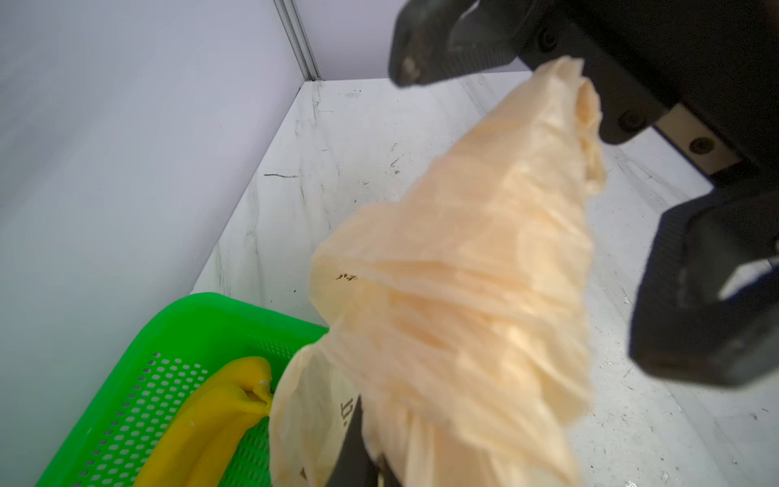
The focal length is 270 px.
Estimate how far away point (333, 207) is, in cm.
44.2
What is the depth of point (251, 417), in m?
0.26
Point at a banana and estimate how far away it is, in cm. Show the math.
Position in the image: (219, 413)
Edges: (179, 409), (236, 449)
Size in pixels = √((236 - 179)² + (449 - 409)²) = 70 px
True size ≈ 6.7 cm
Distance from the camera = focal length × true size / size in pixels = 270 × 6.7 / 70 = 25.8 cm
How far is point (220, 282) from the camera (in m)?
0.41
